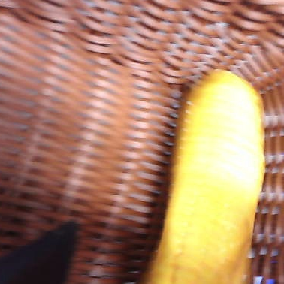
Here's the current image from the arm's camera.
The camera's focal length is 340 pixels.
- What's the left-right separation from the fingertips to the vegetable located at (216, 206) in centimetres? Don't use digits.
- one centimetre to the right
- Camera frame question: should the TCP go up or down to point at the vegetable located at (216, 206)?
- up
